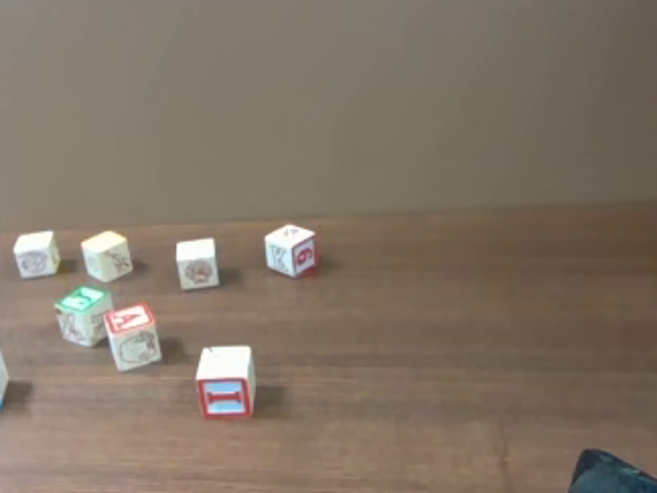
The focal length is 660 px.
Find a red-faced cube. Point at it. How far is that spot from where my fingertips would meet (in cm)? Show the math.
Where the fingertips would meet: at (249, 481), depth ≈ 9.5 cm
Red-faced cube: at (132, 333), depth ≈ 43.0 cm
Forward = object depth − fingertip depth = 43.0 − 9.5 = 33.5 cm
Right of the fingertips ≈ -7.7 cm
Down from the fingertips ≈ 2.7 cm
Distance = √(forward² + right² + down²) = √(33.5² + (-7.7)² + 2.7²) = 34.5 cm
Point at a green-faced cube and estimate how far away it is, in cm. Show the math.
Position in the image: (82, 315)
Opposite edges: (84, 287), (84, 345)
Span in pixels = 345 − 287 = 58 px
True span ≈ 4.2 cm
Depth = focal length × true span / span in pixels = 660 × 4.2 / 58 = 47.8 cm
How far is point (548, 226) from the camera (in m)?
0.56
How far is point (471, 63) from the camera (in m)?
0.55
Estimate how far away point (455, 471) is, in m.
0.33
